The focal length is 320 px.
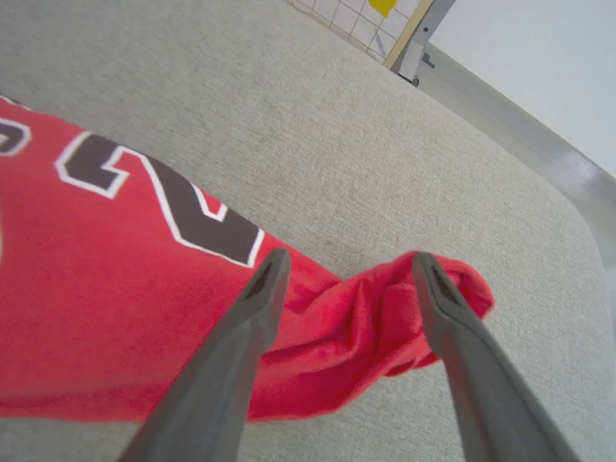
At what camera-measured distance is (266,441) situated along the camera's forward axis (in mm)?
141

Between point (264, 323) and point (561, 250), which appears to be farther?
point (561, 250)

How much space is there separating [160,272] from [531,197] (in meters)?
0.332

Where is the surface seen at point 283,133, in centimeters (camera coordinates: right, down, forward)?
(-1.5, -6.3, 20.6)

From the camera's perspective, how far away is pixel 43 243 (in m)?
0.124

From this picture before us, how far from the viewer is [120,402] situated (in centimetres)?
12.6

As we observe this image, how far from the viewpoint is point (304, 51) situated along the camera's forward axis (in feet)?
0.826

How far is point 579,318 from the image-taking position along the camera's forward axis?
0.812 ft

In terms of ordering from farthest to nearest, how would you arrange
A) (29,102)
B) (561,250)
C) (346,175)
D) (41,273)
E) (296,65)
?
(561,250), (296,65), (346,175), (29,102), (41,273)

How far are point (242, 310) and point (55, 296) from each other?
0.084 meters

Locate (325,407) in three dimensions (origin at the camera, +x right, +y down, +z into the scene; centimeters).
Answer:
(0.8, 8.2, 14.7)

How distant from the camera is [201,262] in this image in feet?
0.457

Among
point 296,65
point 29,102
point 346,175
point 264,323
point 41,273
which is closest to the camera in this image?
point 264,323

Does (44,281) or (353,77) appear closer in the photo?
(44,281)

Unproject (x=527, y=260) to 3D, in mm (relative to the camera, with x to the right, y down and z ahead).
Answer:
(187, 25, 252)

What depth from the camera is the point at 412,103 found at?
0.281 m

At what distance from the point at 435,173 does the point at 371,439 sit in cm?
19.2

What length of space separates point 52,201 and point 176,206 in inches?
1.71

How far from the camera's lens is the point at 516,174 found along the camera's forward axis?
0.304 meters

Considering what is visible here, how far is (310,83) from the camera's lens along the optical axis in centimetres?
23.6

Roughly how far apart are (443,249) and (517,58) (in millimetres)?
818

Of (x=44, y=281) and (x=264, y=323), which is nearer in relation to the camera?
(x=264, y=323)

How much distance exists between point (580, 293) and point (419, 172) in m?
0.190
